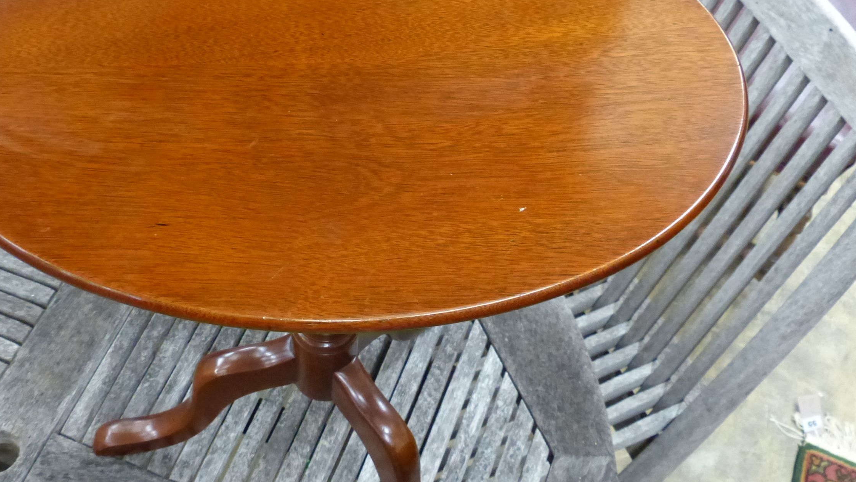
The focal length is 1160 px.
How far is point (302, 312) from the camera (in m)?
0.921
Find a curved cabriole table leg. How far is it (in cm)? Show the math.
Location: (203, 398)
Endpoints: (97, 454), (291, 347)
Size in the image = √((291 - 97)² + (454 - 347)²) = 222 px
Real size ≈ 23.3 cm
Depth = focal length × real size / size in the image = 1160 × 23.3 / 222 = 121.7 cm
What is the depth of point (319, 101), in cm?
105.6
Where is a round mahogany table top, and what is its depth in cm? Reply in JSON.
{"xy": [332, 110], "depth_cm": 104.9}
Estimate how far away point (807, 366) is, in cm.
201.0
